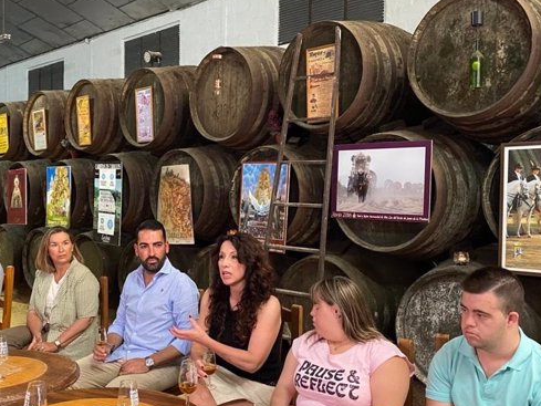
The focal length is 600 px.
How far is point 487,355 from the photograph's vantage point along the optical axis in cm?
215

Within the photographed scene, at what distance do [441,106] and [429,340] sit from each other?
4.65 feet

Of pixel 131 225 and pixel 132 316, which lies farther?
pixel 131 225

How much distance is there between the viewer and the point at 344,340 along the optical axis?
2.40m

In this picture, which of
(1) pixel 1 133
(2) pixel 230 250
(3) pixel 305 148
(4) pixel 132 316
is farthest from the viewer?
(1) pixel 1 133

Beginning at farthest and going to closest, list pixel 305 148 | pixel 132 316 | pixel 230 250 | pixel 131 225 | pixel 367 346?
pixel 131 225 > pixel 305 148 > pixel 132 316 > pixel 230 250 > pixel 367 346

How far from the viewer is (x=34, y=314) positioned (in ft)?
12.8

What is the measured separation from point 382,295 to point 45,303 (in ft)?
7.41

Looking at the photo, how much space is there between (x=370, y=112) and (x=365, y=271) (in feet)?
3.54

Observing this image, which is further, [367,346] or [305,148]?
[305,148]

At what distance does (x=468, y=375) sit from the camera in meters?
2.19

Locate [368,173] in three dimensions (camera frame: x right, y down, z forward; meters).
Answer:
(0.64, -0.19, 3.96)

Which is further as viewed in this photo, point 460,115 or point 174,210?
point 174,210

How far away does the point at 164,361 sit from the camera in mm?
3308

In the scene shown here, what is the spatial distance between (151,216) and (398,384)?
401 centimetres

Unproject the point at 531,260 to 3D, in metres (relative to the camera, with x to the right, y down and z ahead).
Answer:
(1.41, 0.31, 3.33)

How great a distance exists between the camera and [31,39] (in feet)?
33.7

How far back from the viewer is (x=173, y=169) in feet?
17.2

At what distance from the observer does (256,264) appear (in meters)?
3.01

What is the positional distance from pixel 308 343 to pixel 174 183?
2.99m

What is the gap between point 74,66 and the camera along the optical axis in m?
9.89

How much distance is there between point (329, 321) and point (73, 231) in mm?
4671

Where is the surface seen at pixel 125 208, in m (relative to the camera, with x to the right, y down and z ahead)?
(-1.39, 0.05, 5.71)
